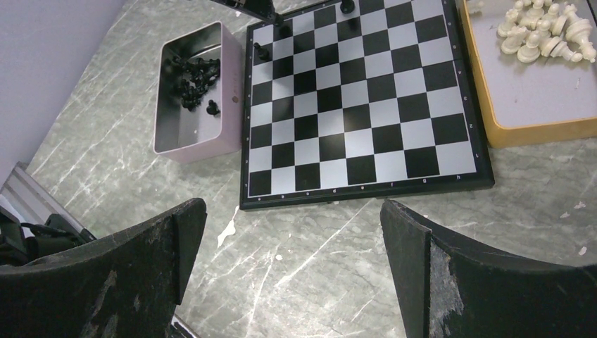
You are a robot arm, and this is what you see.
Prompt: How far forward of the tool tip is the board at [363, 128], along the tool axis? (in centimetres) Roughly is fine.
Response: about 18 centimetres

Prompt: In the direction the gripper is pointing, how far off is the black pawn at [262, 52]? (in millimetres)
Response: about 321 millimetres

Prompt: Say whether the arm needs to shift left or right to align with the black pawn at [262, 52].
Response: left

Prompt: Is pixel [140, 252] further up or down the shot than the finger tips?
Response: down

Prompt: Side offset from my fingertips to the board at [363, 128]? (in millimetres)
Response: 73 millimetres right

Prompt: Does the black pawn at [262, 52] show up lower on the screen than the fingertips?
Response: no

